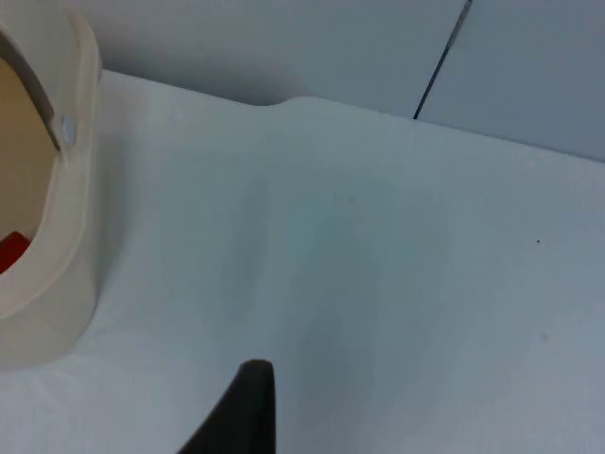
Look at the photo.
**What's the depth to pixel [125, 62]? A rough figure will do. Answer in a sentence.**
It's 24 inches away.

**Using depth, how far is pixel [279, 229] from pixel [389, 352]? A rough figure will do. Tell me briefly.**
Straight line: 6 inches.

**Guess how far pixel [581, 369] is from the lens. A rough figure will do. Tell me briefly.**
19 inches from the camera.

